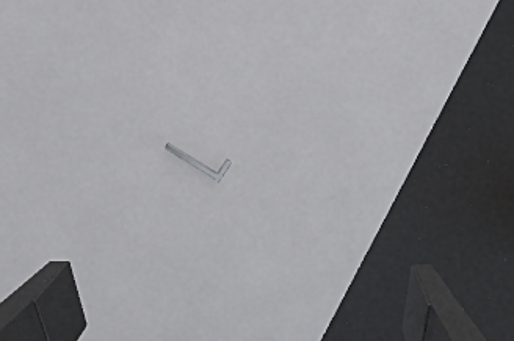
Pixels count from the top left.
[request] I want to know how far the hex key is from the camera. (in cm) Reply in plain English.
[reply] The z-distance from the camera to the hex key is 35.2 cm.
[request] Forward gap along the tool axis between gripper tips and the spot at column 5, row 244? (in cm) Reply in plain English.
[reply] For the fingertips to be even with the spot at column 5, row 244, the arm must advance 20.1 cm.
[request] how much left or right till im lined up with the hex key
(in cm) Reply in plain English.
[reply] To be in line with the hex key, the fingertips should slide 6.9 cm to the left.
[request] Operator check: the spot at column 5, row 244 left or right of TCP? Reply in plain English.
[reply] For alignment with the spot at column 5, row 244, the direction of travel is left.
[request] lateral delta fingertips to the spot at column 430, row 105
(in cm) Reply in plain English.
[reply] Compared with the fingertips, the spot at column 430, row 105 sits off to the side by 13.3 cm to the right.
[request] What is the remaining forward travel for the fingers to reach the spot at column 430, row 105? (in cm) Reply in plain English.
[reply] The forward distance from the fingertips along the tool axis to the spot at column 430, row 105 is 29.9 cm.
